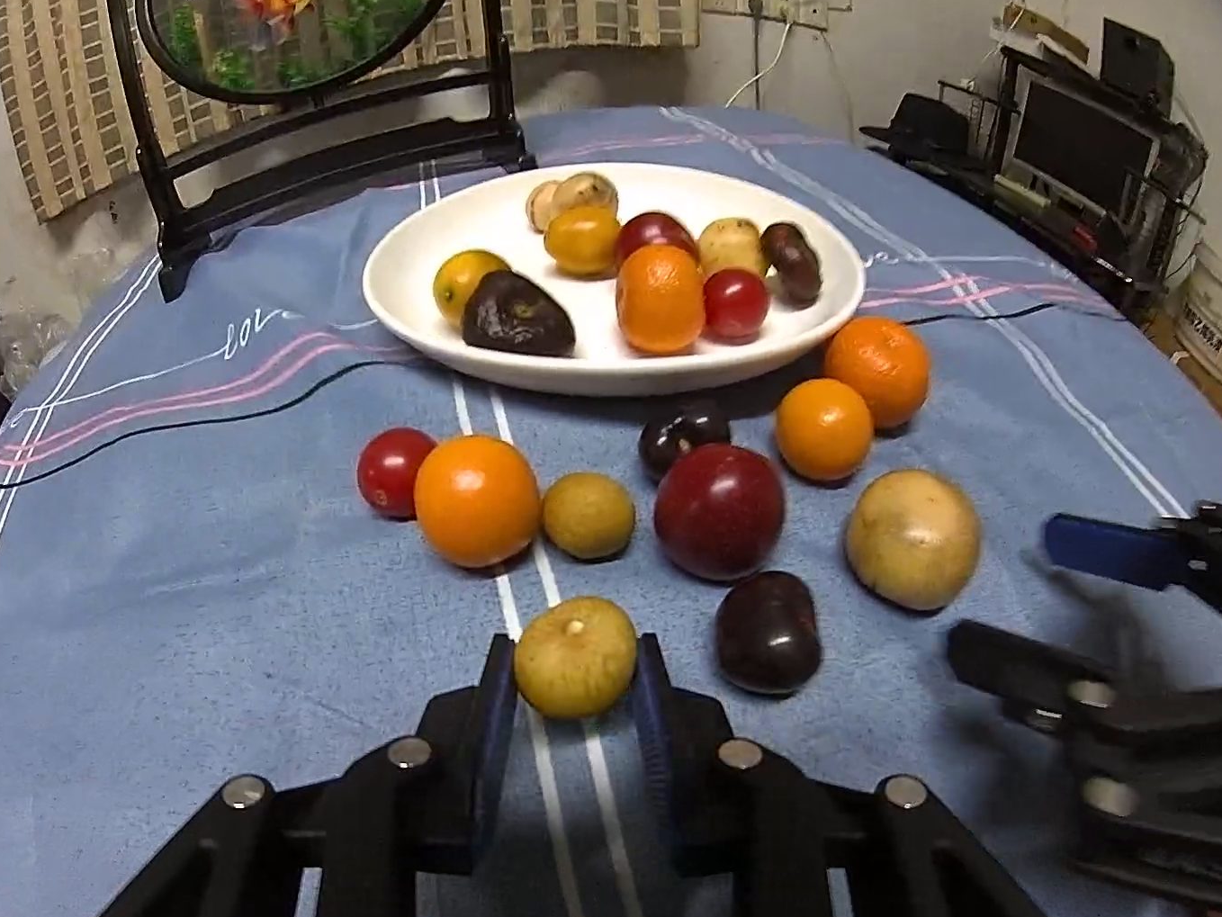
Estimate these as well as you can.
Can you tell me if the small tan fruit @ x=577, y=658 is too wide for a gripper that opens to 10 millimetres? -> yes
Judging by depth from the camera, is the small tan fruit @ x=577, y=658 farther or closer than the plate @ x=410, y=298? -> closer
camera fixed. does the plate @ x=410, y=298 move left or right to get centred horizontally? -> right
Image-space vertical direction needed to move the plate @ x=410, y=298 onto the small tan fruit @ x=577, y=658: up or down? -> down
